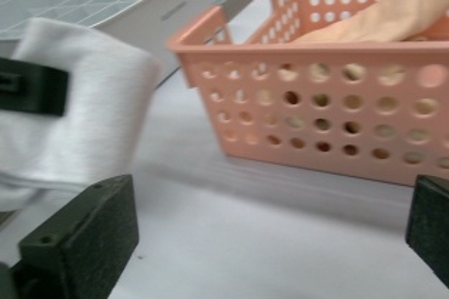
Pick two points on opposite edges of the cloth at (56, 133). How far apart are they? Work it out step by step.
Real size ≈ 9.9 cm
Endpoints: (12, 209), (112, 39)
Size in the image = √((112 - 12)² + (209 - 39)²) = 197 px
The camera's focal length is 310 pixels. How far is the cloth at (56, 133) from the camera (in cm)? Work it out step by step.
Distance from the camera = focal length × real size / size in the image = 310 × 9.9 / 197 = 15.6 cm
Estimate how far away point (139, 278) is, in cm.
16.4
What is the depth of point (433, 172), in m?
0.155
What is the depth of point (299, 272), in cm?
14.9
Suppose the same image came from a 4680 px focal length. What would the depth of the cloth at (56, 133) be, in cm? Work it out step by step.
Distance from the camera = focal length × real size / size in the image = 4680 × 9.9 / 197 = 235.2 cm
